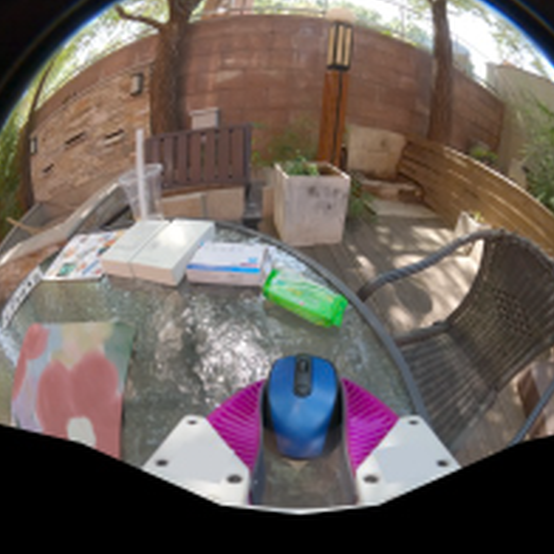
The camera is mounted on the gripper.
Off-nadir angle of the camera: 49 degrees
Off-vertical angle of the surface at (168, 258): 89 degrees
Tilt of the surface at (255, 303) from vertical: 90 degrees
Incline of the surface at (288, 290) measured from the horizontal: 4 degrees
